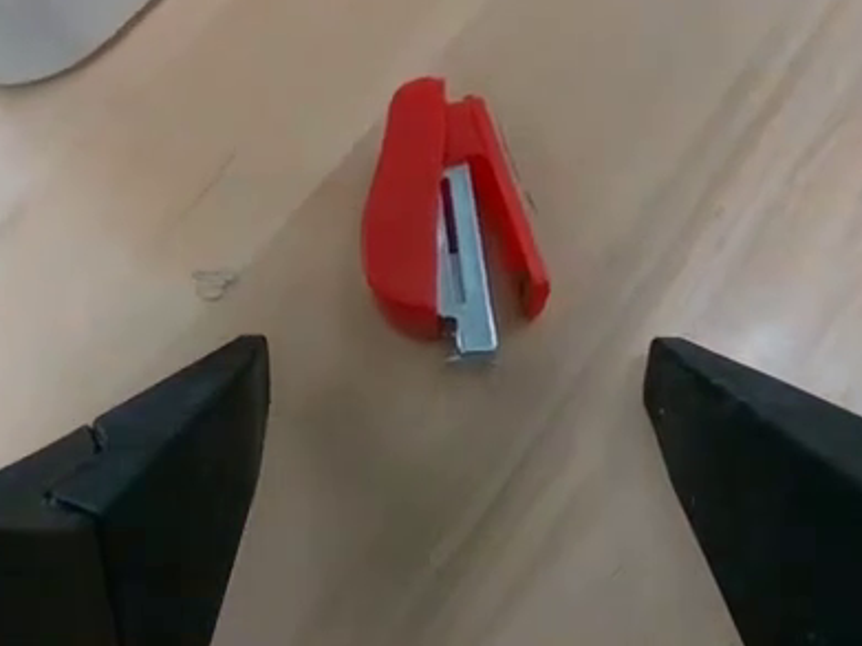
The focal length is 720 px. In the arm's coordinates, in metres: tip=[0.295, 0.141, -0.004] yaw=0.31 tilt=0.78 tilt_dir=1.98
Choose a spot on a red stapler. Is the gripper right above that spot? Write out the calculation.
Red stapler: pixel (448, 243)
Going straight down, the gripper lands at: (463, 384)
Gap right in the image ≈ -0.001 m
Gap up in the image ≈ 0.018 m
Image right, in the arm's axes = (cos(yaw), sin(yaw)) = (cos(0.31), sin(0.31)) = (0.952, 0.305)
Image up, in the arm's axes = (-sin(yaw), cos(yaw)) = (-0.305, 0.952)
Move = gap right × image right + gap up × image up = -0.001 × (0.952, 0.305) + 0.018 × (-0.305, 0.952) = (-0.006, 0.017) m
Goal = tip + move = (0.295, 0.141) + (-0.006, 0.017) = (0.289, 0.158) m
Distance to move = √((-0.006)² + 0.017²) = 0.018 m
Lined up (within 0.02 m)? 0.018 < 0.02, so yes
